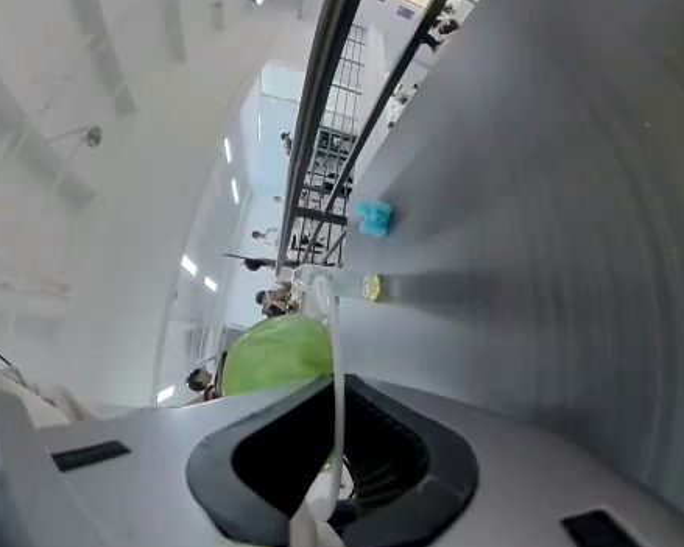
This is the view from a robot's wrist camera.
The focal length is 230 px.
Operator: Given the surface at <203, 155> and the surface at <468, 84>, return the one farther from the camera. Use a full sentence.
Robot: Of the surface at <203, 155> and the surface at <468, 84>, the more distant from the viewpoint is the surface at <203, 155>.
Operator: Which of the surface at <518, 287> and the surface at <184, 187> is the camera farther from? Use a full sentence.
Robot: Out of the surface at <518, 287> and the surface at <184, 187>, the one further from the camera is the surface at <184, 187>.
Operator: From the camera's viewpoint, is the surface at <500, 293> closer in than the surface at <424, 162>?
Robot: Yes
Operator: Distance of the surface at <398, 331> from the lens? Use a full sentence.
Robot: The range from the camera to the surface at <398, 331> is 41 centimetres.
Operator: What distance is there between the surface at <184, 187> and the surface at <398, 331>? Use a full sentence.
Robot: The distance separating the surface at <184, 187> and the surface at <398, 331> is roughly 349 centimetres.
